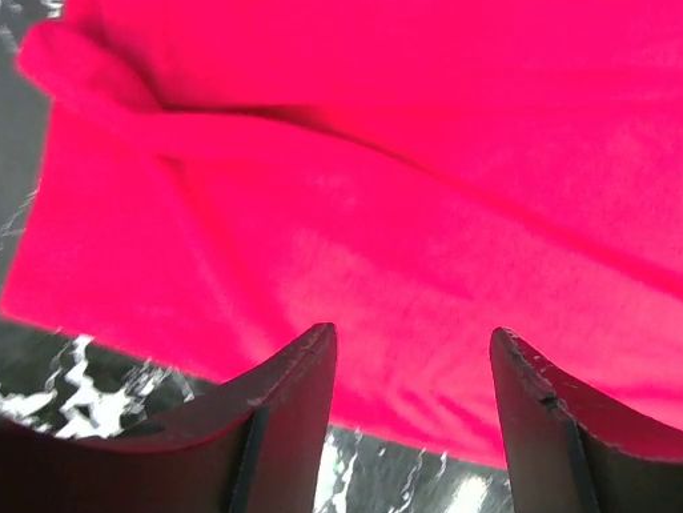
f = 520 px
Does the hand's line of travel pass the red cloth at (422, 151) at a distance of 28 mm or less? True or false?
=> true
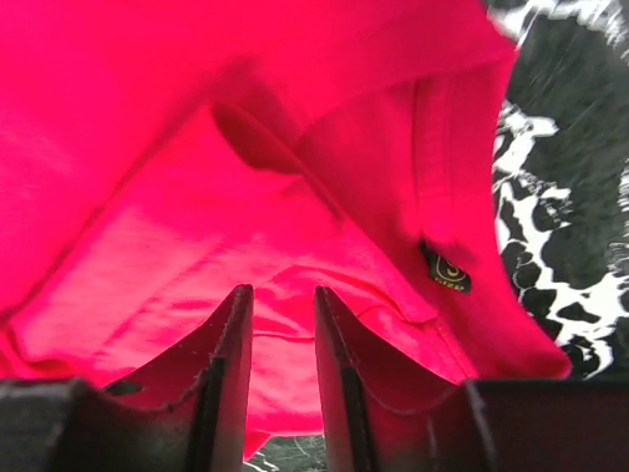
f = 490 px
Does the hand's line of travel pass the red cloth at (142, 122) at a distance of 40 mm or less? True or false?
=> false
